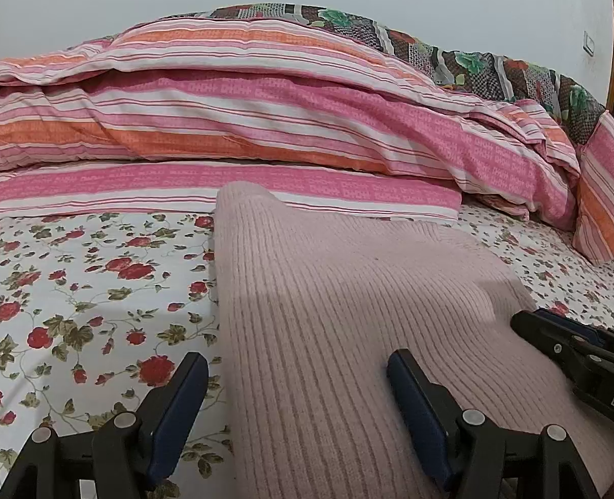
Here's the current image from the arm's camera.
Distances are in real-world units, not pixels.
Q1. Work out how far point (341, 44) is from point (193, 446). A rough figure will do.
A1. Measured in 3D, the distance from point (341, 44) to point (193, 446) is 46 cm.

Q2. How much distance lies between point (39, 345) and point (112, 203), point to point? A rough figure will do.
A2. Measured point to point, point (39, 345) and point (112, 203) are 19 cm apart.

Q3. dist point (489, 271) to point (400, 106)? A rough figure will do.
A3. The estimated distance from point (400, 106) to point (489, 271) is 26 cm.

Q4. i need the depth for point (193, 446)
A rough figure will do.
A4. By my estimate, point (193, 446) is 10 cm from the camera.

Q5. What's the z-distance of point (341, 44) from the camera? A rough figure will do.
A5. The z-distance from the camera to point (341, 44) is 37 cm.

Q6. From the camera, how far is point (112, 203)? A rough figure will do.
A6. The depth of point (112, 203) is 27 cm.

